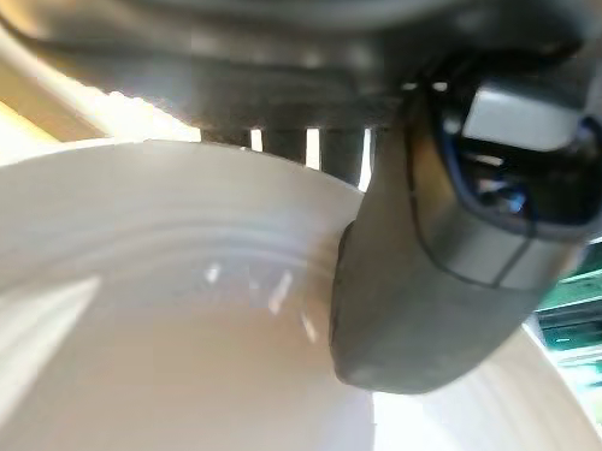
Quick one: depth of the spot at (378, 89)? 2.3 in
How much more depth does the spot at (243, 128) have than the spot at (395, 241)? 1.0 in
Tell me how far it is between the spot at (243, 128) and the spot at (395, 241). 1.6 in
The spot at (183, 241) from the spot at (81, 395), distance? 1.5 in
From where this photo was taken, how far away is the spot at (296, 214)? 3.1 in
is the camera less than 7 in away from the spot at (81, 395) Yes
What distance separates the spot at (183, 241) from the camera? 3.3 in
